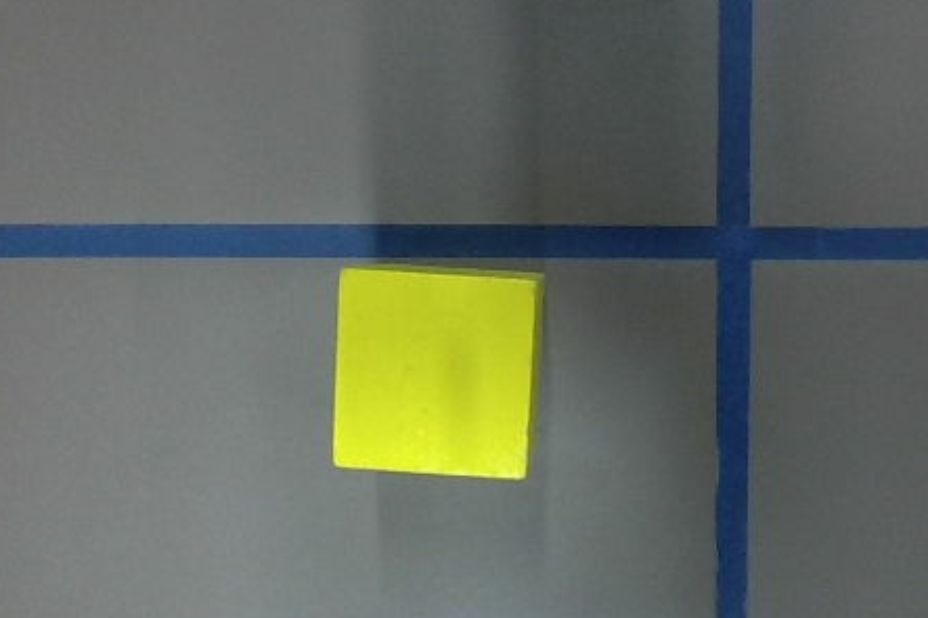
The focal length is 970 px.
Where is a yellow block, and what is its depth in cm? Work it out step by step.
Position in the image: (436, 342)
Edge pixels: (430, 471), (441, 268)
Size in the image = sqrt((441 - 430)^2 + (471 - 268)^2) = 203 px
Actual size: about 5.1 cm
Distance = focal length * actual size / size in the image = 970 * 5.1 / 203 = 24.4 cm
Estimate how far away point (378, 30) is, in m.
0.286
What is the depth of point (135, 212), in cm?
29.0
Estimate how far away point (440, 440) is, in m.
0.246
